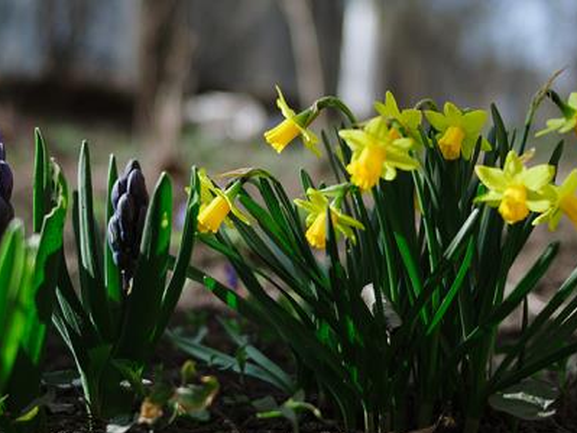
how far is it the hyacinth leaf at (90, 248) to the yellow daffodil at (376, 152)
I need it in inches. -> 8.2 in
How long would a straight line from the narrow green leaf at (106, 249) to the spot at (462, 385) be? I need it in inches. -> 10.4 in
From this vantage point, how far off is the hyacinth leaf at (90, 248)? I need it in inches. -> 32.4 in
I'm checking: the yellow daffodil at (376, 152) further than 10 in from the camera? Reply YES or NO. -> YES
Say how far the spot at (518, 204) is from the spot at (473, 297). I need it in inches. -> 4.1 in
